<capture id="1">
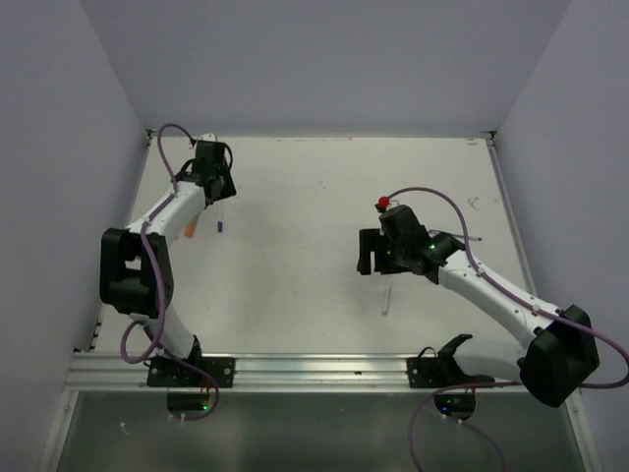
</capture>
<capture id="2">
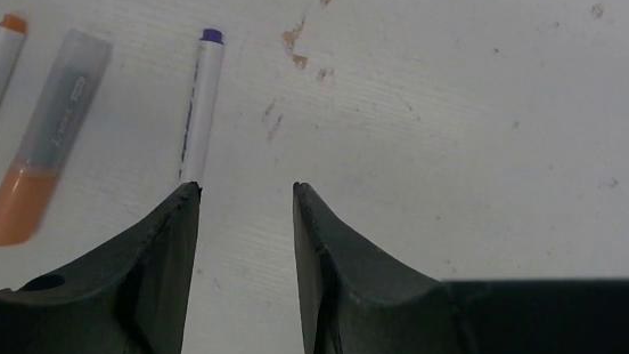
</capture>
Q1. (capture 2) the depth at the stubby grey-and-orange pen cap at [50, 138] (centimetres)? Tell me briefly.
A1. I'd say 22.4 cm.

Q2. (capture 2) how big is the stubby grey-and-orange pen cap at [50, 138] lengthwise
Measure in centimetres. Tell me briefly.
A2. I'd say 11.6 cm.

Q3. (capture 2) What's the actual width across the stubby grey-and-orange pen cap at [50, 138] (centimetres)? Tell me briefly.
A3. I'd put it at 2.3 cm.

